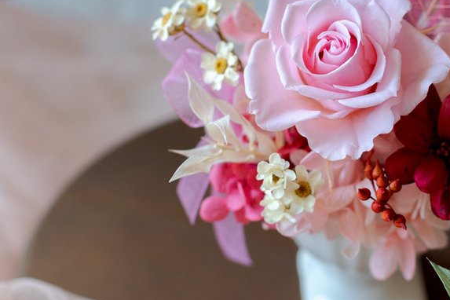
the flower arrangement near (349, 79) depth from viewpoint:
44 cm
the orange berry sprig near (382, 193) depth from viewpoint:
45 cm
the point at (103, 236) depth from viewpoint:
64 cm
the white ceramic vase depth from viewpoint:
57 cm
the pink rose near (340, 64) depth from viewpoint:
44 cm
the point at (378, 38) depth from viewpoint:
44 cm
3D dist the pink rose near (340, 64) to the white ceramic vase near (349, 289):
15 cm
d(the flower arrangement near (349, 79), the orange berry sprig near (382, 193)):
4 cm
